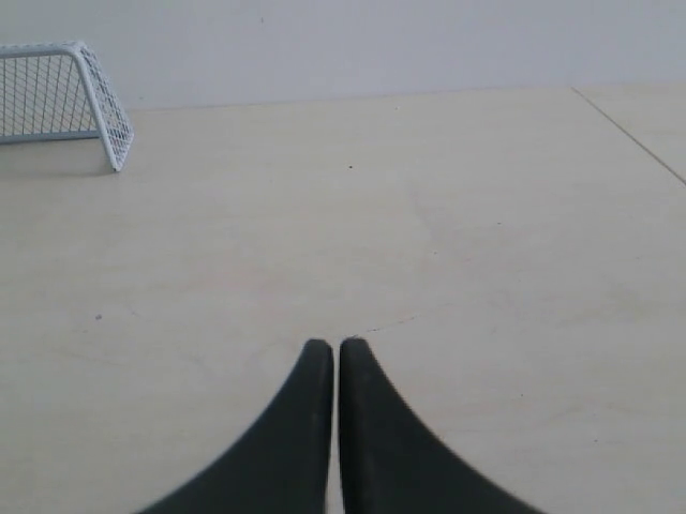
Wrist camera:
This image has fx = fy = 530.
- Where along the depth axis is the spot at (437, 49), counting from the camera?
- I'd say 25.3 in.
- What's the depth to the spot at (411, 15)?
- Somewhere near 24.1 in.
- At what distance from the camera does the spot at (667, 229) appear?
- I'd estimate 17.2 in.
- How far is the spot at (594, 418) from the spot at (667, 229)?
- 8.5 in or so.
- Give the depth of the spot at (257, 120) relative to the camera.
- Estimated at 24.9 in.
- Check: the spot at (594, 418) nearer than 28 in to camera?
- yes
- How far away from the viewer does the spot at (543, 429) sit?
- It's 11.5 in away.
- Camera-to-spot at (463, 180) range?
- 20.0 in.
